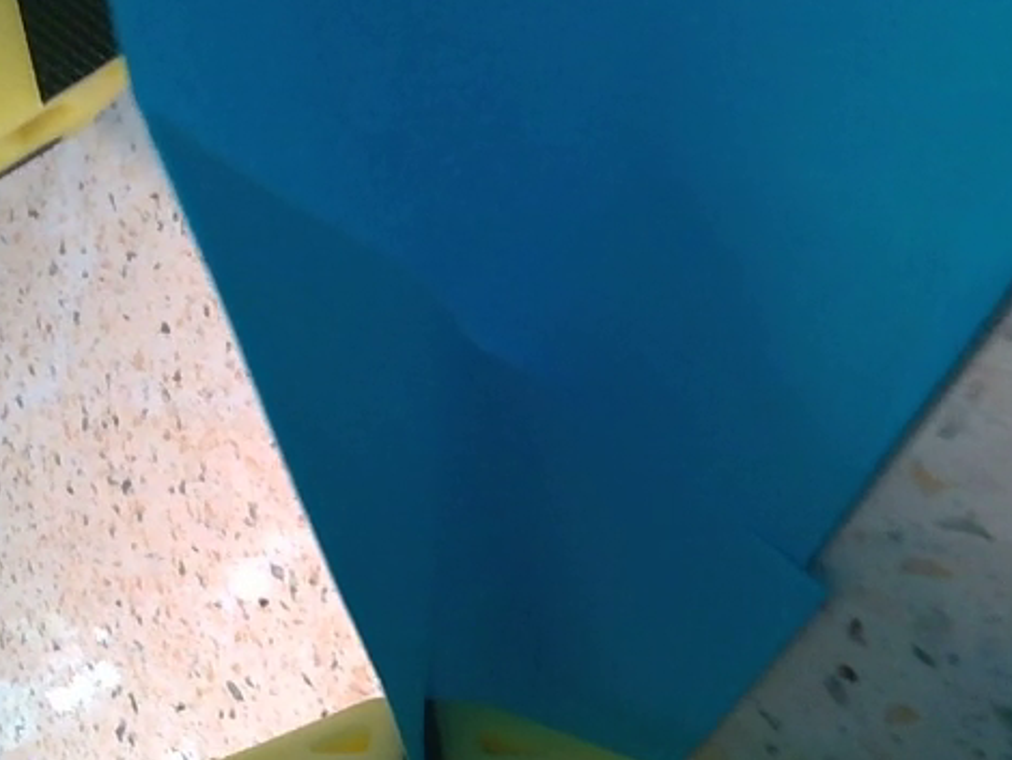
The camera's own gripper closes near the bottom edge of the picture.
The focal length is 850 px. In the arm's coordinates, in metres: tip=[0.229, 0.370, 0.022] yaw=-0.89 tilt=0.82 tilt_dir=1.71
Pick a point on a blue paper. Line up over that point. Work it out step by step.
Blue paper: at (606, 216)
Spot straight below the gripper: (508, 700)
Error right in the picture ≈ 0.019 m
Error up in the picture ≈ 0.055 m
Picture right, in the arm's axes = (cos(yaw), sin(yaw)) = (cos(-0.89), sin(-0.89)) = (0.629, -0.777)
Picture up, in the arm's axes = (-sin(yaw), cos(yaw)) = (0.777, 0.629)
Move = error right × picture right + error up × picture up = 0.019 × (0.629, -0.777) + 0.055 × (0.777, 0.629) = (0.055, 0.020) m
Target = tip + move = (0.229, 0.370) + (0.055, 0.020) = (0.284, 0.390) m
Length of the move = √(0.055² + 0.020²) = 0.059 m
Already lined up (within 0.02 m)? 0.059 ≥ 0.02, so no
